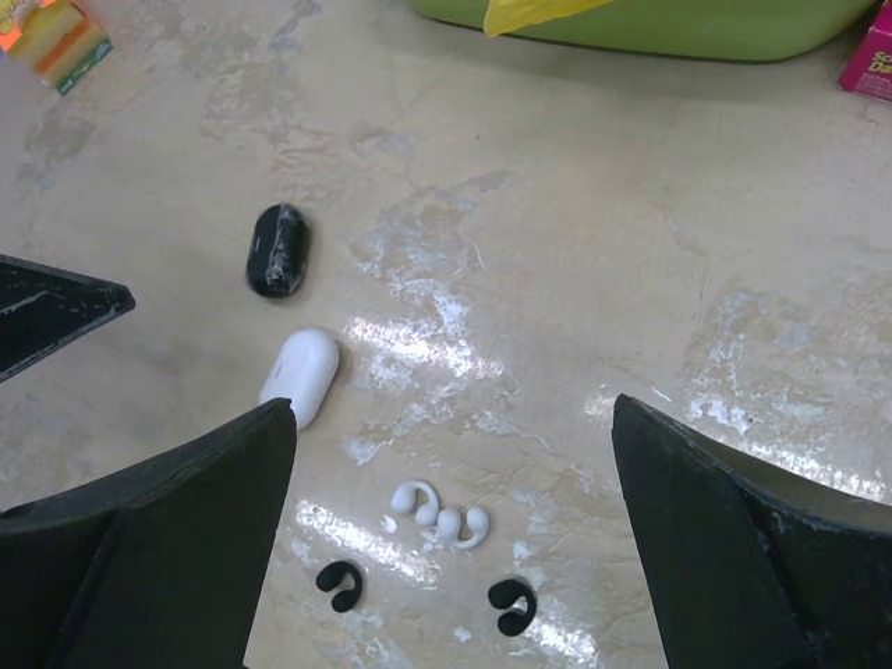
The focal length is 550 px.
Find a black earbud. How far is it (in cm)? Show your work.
Pixel: (506, 593)
Edge pixels: (506, 580), (523, 631)
Apparent size = sqrt((523 - 506)^2 + (631 - 580)^2) = 54 px
Physical size ≈ 2.6 cm
Distance from the camera = focal length * physical size / apparent size = 550 * 2.6 / 54 = 26.5 cm
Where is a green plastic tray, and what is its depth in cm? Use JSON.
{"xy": [698, 28], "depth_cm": 30.0}
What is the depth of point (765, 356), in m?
0.28
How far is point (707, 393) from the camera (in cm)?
28.5
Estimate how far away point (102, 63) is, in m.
0.51
